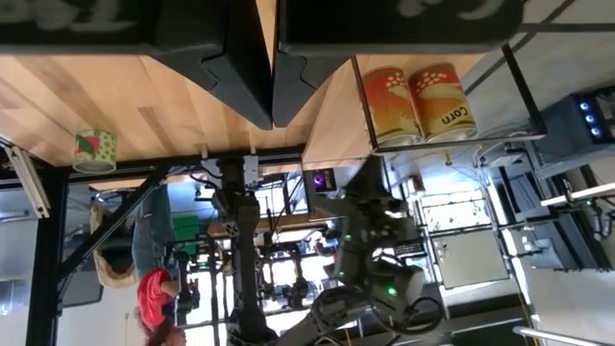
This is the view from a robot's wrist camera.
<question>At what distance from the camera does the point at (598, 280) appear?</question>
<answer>11.5 feet</answer>
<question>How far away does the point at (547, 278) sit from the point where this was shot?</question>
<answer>13.1 feet</answer>
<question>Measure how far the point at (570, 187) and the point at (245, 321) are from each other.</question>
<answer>11.9 feet</answer>
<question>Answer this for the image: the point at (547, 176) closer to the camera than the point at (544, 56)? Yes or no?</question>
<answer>no</answer>
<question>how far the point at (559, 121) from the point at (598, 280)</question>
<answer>7.3 feet</answer>
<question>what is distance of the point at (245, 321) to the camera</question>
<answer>2.0 feet</answer>
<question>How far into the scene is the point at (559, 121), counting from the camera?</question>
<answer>8.6 feet</answer>
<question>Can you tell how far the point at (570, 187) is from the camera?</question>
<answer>9.8 feet</answer>
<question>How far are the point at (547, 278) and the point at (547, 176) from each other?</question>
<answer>6.2 feet</answer>
